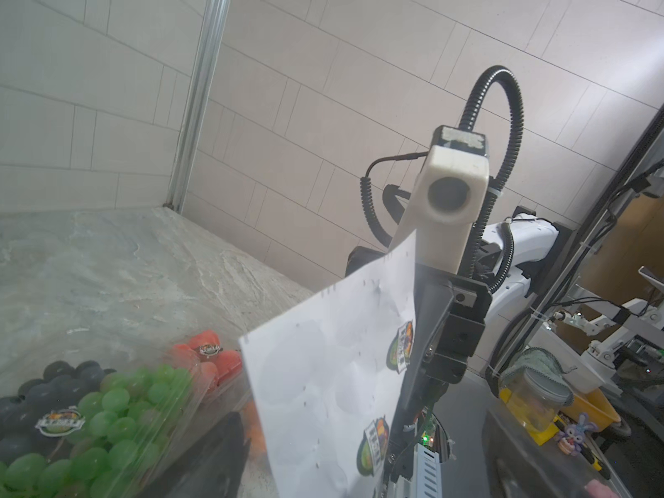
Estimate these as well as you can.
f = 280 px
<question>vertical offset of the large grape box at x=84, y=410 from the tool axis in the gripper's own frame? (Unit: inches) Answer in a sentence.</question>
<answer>Move 4.5 inches down.</answer>
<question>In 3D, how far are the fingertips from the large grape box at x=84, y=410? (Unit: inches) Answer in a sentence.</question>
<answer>It measures 10.6 inches.</answer>
